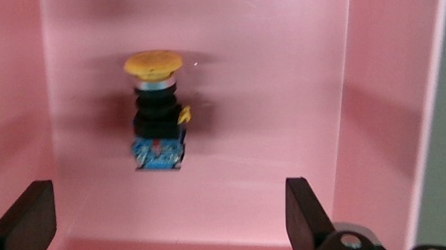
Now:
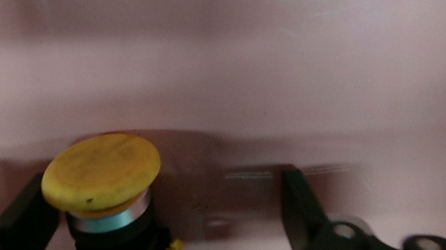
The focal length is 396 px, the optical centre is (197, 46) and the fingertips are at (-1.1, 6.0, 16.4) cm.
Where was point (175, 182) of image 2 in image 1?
[186, 80]
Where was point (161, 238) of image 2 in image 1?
[178, 105]
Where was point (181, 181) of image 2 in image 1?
[190, 80]
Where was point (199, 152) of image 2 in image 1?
[199, 65]
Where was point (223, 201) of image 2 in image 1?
[211, 93]
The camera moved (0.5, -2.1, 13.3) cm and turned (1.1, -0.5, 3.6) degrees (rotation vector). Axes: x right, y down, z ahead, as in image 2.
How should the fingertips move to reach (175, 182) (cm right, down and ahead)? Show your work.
Same point in image 1: (186, 80)
Lens distortion: small
With the camera's turn undone = (186, 80) rotated by (-1.1, 0.5, -3.6) degrees = (192, 88)
Parallax in y = 88 − 182 = -94 px
Pixels from centre = 88 − 46 = 42 px
Depth = (focal length × move down − pixels from centre × move ahead) ÷ parallax = (396 × (-2.1) − 42 × 13.3) ÷ (-94) = (-831.6 − 558.6) ÷ (-94) = -1390.2 ÷ (-94) = 14.8 cm
Right of the camera = (x − centre x) × depth ÷ focal length = (175 − 197) × 14.8 ÷ 396 = -0.8 cm
Down from the camera = (y − centre y) × depth ÷ focal length = (182 − 46) × 14.8 ÷ 396 = 5.1 cm
Offset = (right, down, depth) − fingertips = (-0.8, 5.1, 14.8) − (-1.1, 6.0, 16.4) = (0.3, -0.9, -1.6) cm
Between the fingers? maybe
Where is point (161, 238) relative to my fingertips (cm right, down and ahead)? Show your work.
Same point in image 1: (178, 105)
Lens distortion: small
With the camera's turn undone = (178, 105) rotated by (-1.1, 0.5, -3.6) degrees = (185, 114)
Parallax in y = 114 − 238 = -124 px
Pixels from centre = 114 − 46 = 68 px
Depth = (focal length × move down − pixels from centre × move ahead) ÷ parallax = (396 × (-2.1) − 68 × 13.3) ÷ (-124) = (-831.6 − 904.4) ÷ (-124) = -1736 ÷ (-124) = 14.0 cm
Right of the camera = (x − centre x) × depth ÷ focal length = (161 − 197) × 14.0 ÷ 396 = -1.3 cm
Down from the camera = (y − centre y) × depth ÷ focal length = (238 − 46) × 14.0 ÷ 396 = 6.8 cm
Offset = (right, down, depth) − fingertips = (-1.3, 6.8, 14.0) − (-1.1, 6.0, 16.4) = (-0.2, 0.8, -2.4) cm
Between the fingers? yes
